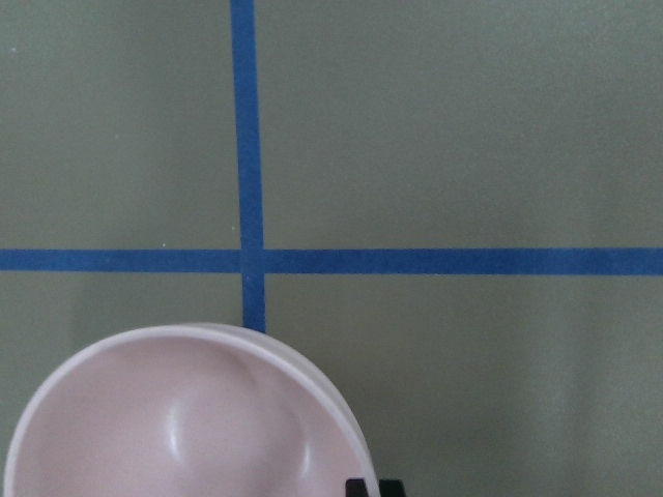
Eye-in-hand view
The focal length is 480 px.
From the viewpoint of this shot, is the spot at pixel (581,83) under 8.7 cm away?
no
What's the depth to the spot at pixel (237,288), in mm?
About 204 mm.
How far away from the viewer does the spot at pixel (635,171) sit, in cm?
The spot at pixel (635,171) sits about 17.4 cm away.
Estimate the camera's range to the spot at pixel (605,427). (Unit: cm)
Maybe 18.1 cm.
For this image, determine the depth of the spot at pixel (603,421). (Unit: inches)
Maybe 7.1 in.
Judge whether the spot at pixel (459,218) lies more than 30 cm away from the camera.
no
